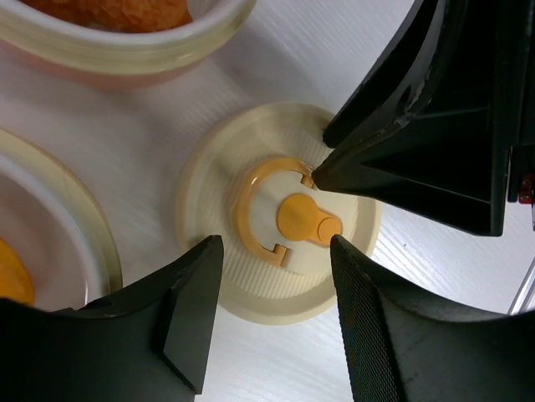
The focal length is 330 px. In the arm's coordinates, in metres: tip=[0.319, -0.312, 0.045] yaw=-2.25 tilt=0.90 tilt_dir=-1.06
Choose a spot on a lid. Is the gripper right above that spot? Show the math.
Lid: pixel (247, 190)
Going straight down, the gripper lands at: (262, 238)
Offset right in the image ≈ -0.008 m
Offset up in the image ≈ 0.024 m
Image right, in the arm's axes = (cos(yaw), sin(yaw)) = (cos(-2.25), sin(-2.25)) = (-0.628, -0.778)
Image up, in the arm's axes = (-sin(yaw), cos(yaw)) = (0.778, -0.628)
Move = offset right * image right + offset up * image up = -0.008 * (-0.628, -0.778) + 0.024 * (0.778, -0.628) = (0.024, -0.009) m
Goal = tip + move = (0.319, -0.312) + (0.024, -0.009) = (0.343, -0.321) m
Distance to move = sqrt(0.024^2 + (-0.009)^2) = 0.026 m
Lined up (within 0.02 m)? 0.026 >= 0.02, so no
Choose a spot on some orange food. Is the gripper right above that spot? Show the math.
Orange food: pixel (15, 280)
Going straight down, the gripper lands at: (262, 238)
Offset right in the image ≈ -0.094 m
Offset up in the image ≈ -0.003 m
Image right, in the arm's axes = (cos(yaw), sin(yaw)) = (cos(-2.25), sin(-2.25)) = (-0.628, -0.778)
Image up, in the arm's axes = (-sin(yaw), cos(yaw)) = (0.778, -0.628)
Move = offset right * image right + offset up * image up = -0.094 * (-0.628, -0.778) + (-0.003) * (0.778, -0.628) = (0.057, 0.075) m
Goal = tip + move = (0.319, -0.312) + (0.057, 0.075) = (0.376, -0.237) m
Distance to move = sqrt(0.057^2 + 0.075^2) = 0.094 m
Lined up (within 0.02 m)? 0.094 >= 0.02, so no
